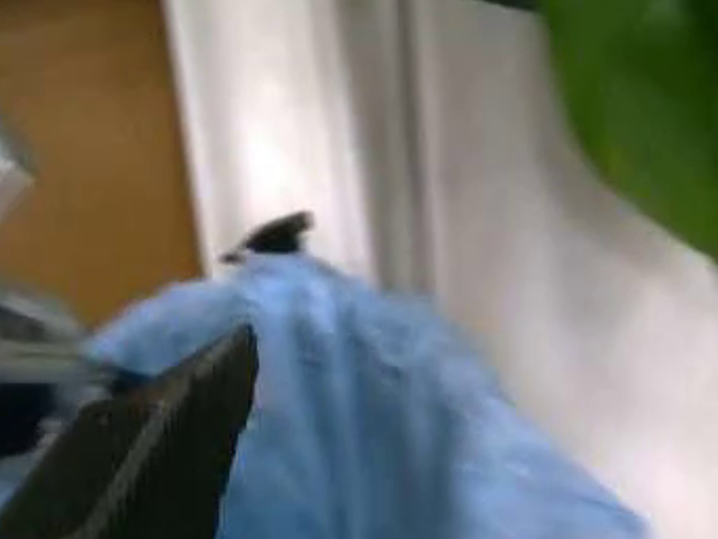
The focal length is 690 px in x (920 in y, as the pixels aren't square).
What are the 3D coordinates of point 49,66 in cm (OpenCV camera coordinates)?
(-33.2, -16.4, 81.7)

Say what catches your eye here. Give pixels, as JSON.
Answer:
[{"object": "bin", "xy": [377, 523]}]

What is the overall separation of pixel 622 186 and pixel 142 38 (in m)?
0.693

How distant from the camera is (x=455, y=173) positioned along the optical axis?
0.492 m

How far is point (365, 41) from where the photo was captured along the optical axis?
729mm

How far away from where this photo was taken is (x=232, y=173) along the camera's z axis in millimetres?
779

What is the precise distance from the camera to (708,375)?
1.406 ft

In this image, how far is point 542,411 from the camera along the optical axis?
49.0 centimetres

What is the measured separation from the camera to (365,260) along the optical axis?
786 mm

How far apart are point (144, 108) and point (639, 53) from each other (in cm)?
71.0

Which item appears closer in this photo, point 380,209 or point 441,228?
point 441,228

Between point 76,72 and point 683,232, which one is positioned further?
point 76,72

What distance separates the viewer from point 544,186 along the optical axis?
0.424 meters

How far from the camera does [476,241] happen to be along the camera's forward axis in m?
0.488

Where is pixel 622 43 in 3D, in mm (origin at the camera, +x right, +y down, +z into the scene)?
(119, -77, 296)

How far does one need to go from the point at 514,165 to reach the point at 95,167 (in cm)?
60.0

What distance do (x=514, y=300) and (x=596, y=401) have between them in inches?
3.16

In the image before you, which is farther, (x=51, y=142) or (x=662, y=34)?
(x=51, y=142)
